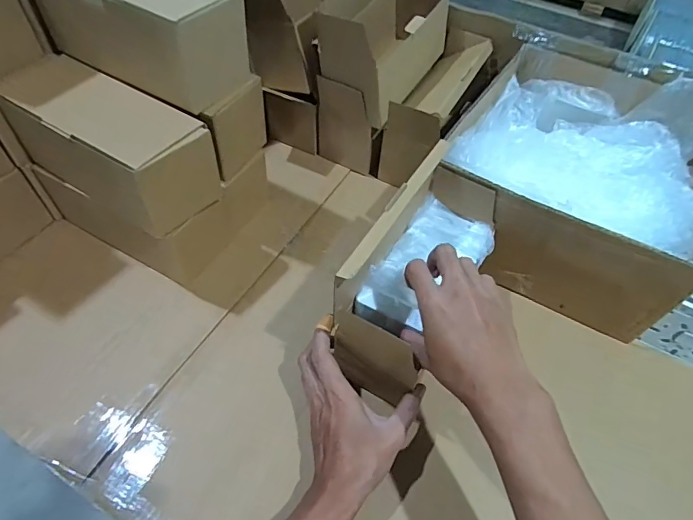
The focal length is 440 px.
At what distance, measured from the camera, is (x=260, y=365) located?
0.503 meters

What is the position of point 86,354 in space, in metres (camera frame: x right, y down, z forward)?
(-0.294, 0.107, 0.495)

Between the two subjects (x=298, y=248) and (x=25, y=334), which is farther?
(x=298, y=248)

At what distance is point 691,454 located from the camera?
52.5 centimetres

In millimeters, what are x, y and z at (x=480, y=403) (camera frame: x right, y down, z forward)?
(97, 103, 316)

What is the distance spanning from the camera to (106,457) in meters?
0.430

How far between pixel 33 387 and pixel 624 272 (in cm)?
64.2

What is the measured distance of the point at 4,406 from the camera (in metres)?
0.451

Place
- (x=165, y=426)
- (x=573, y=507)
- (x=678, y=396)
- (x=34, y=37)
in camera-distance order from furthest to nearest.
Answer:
1. (x=678, y=396)
2. (x=34, y=37)
3. (x=165, y=426)
4. (x=573, y=507)

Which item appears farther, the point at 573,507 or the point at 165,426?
the point at 165,426

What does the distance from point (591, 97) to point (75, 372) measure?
0.772m

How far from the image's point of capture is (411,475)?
17.25 inches

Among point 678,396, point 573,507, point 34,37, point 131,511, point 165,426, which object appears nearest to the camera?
point 573,507

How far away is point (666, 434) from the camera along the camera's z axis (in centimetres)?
55.5

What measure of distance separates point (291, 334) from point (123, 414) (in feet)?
0.637

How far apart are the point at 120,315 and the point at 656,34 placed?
2.767m

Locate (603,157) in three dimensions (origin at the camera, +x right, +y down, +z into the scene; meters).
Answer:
(0.360, -0.144, 0.613)

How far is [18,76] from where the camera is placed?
482 mm

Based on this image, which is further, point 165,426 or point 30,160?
point 30,160

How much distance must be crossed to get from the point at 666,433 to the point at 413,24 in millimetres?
627

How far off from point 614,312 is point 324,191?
16.73 inches

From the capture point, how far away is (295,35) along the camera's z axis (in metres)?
0.577

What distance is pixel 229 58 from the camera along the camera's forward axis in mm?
471
